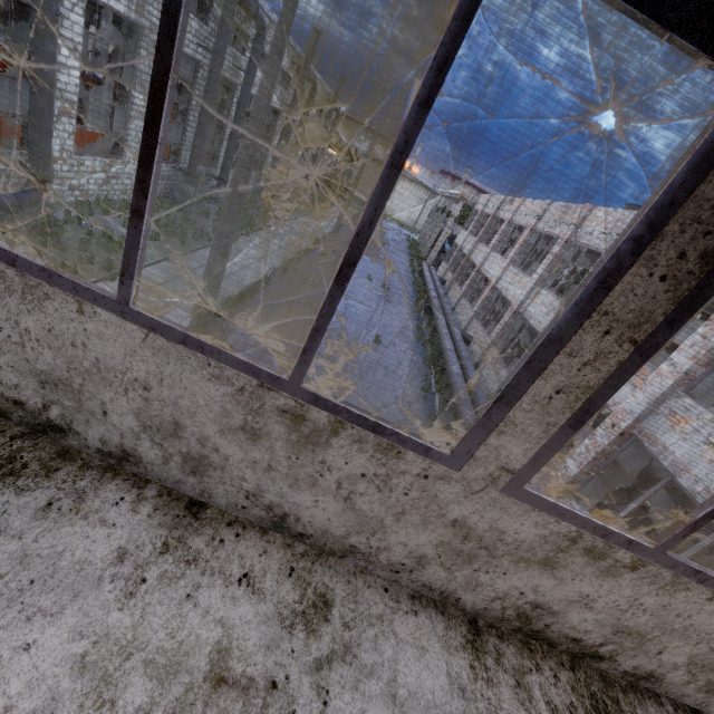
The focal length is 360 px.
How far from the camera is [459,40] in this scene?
0.92 meters

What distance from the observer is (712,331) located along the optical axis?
7.47 meters

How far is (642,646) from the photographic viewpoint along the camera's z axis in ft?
6.17

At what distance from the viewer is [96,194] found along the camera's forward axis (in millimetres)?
15727

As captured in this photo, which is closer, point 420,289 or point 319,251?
point 319,251

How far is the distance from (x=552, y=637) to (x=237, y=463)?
6.35ft

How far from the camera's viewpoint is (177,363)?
144cm

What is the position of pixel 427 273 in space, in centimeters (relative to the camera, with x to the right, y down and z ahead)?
(609, -714, 3069)

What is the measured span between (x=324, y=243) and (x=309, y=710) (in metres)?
29.1

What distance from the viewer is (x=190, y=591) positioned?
145 centimetres

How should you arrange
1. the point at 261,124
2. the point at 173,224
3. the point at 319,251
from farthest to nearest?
1. the point at 319,251
2. the point at 173,224
3. the point at 261,124

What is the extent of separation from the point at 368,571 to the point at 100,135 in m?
24.1

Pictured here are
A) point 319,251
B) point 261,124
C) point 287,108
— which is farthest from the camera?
point 287,108

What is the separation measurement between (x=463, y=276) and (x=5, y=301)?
30261 mm

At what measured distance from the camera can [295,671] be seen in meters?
1.39

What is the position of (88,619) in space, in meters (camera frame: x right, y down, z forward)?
(-0.94, 0.92, 1.25)

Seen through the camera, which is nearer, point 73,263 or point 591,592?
point 591,592

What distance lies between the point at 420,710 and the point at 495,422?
4.03ft

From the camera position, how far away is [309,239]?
27.5 meters

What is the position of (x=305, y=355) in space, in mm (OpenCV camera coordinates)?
(-198, -6, 1364)

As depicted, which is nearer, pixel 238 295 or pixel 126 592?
pixel 126 592

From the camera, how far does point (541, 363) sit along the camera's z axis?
50.0 inches

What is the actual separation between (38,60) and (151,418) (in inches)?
578
